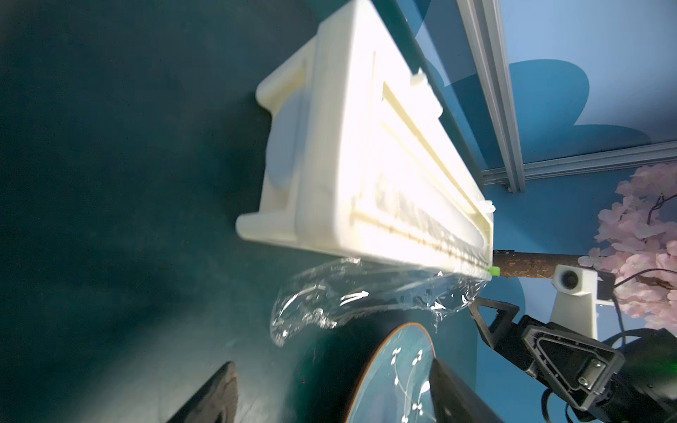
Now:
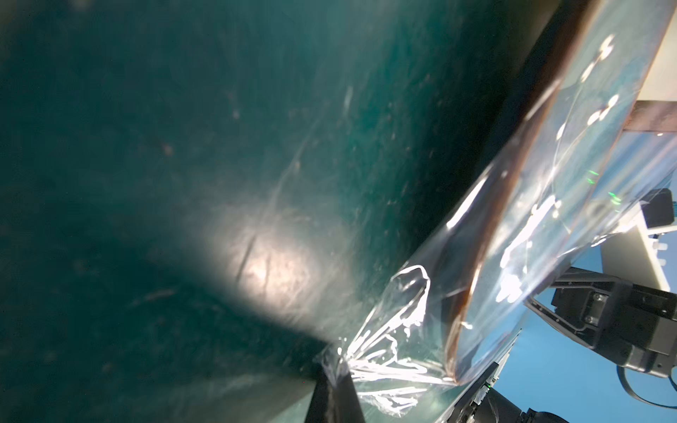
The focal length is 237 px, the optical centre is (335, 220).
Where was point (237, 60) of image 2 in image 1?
out of view
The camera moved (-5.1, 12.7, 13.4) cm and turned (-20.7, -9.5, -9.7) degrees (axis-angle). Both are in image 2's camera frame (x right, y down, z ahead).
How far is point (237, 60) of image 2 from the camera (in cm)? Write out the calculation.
Match in image 1: out of view, so can't triangulate
Estimated depth ≈ 4.1 cm
